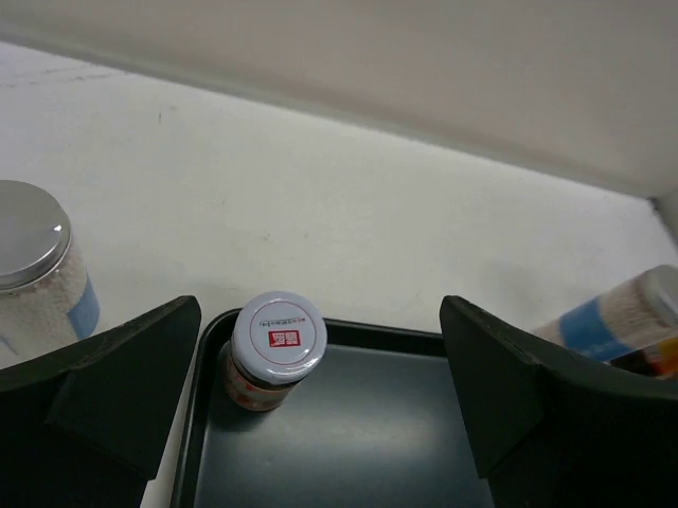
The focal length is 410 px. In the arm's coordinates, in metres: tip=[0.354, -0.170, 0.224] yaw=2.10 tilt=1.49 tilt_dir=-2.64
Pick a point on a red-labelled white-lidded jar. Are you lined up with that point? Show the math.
Red-labelled white-lidded jar: pixel (279, 341)
Going straight down, the gripper lands at: (234, 431)
Error right in the image ≈ 0.010 m
Error up in the image ≈ 0.037 m
Image right, in the arm's axes = (cos(yaw), sin(yaw)) = (cos(2.10), sin(2.10)) = (-0.505, 0.863)
Image up, in the arm's axes = (-sin(yaw), cos(yaw)) = (-0.863, -0.505)
Move = error right × image right + error up × image up = 0.010 × (-0.505, 0.863) + 0.037 × (-0.863, -0.505) = (-0.037, -0.010) m
Target = tip + move = (0.354, -0.170) + (-0.037, -0.010) = (0.317, -0.180) m
Distance to move = √((-0.037)² + (-0.010)²) = 0.038 m
Lined up (within 0.02 m)? 0.038 ≥ 0.02, so no
